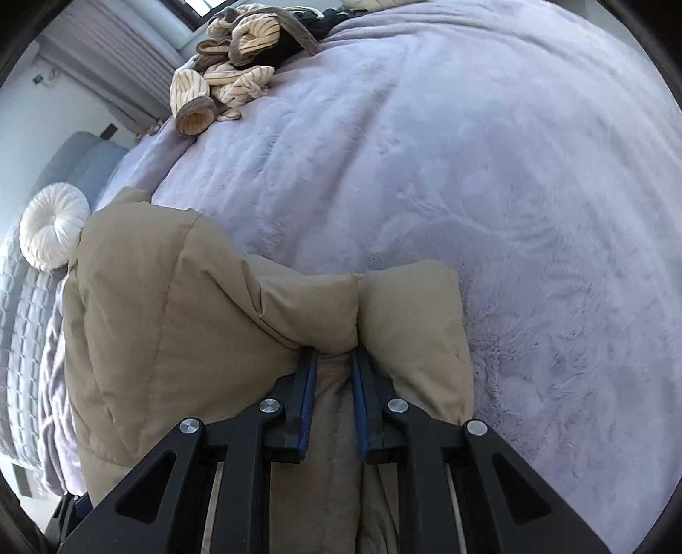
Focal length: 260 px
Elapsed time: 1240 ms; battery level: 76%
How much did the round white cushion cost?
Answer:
The photo can't show what the cushion cost.
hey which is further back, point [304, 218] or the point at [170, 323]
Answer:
Point [304, 218].
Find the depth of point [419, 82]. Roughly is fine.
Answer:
Approximately 0.19 m.
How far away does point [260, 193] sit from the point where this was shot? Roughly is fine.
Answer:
Approximately 0.23 m.
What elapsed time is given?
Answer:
1240 ms
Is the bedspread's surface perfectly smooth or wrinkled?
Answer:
Wrinkled
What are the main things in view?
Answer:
A bed with a lavender cover, a padded tan item, a pile of striped fabric, a round white cushion, a grey headboard, a curtain and gripper jaws
